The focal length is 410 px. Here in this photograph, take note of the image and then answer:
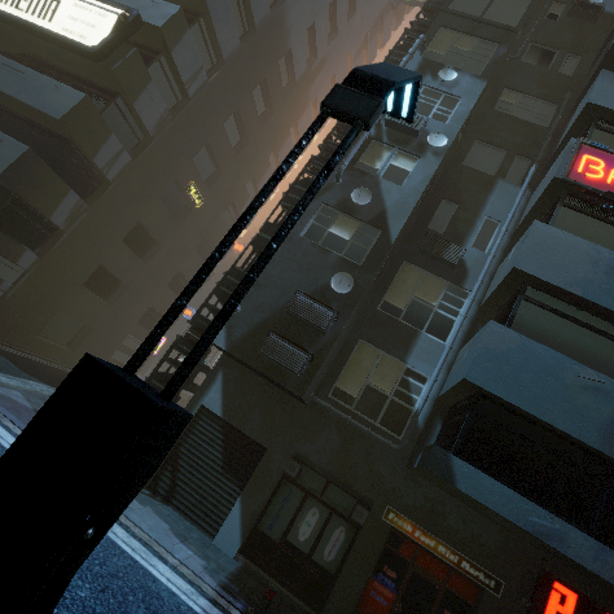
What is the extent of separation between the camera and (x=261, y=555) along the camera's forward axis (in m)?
11.2

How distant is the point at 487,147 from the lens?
14.7m

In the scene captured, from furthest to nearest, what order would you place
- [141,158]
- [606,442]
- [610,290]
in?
[141,158]
[610,290]
[606,442]

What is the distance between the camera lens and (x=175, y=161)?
864 inches

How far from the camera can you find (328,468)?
11.4 m

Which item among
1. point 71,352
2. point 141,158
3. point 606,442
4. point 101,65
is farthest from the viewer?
point 71,352

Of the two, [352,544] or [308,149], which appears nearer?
[352,544]

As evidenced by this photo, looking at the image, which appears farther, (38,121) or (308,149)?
(308,149)

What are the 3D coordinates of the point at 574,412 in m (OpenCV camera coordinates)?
(5.42, 2.09, 8.52)

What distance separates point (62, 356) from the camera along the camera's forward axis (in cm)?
2233

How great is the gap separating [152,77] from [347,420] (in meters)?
17.5

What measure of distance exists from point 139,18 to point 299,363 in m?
16.5

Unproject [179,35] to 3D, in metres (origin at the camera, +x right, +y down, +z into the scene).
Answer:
(-5.83, -12.46, 17.94)

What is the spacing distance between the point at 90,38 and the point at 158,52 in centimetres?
289

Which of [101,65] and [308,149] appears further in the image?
[308,149]

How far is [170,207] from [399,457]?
64.3 ft

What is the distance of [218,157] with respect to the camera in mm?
24969

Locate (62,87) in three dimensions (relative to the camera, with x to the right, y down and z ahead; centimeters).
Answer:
(-977, -885, 1602)

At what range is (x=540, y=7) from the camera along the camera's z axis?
16.8 meters

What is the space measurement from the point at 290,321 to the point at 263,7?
20.0 meters

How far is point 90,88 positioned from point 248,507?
59.1 ft

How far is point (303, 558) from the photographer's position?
11.1 metres

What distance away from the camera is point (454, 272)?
1295 cm
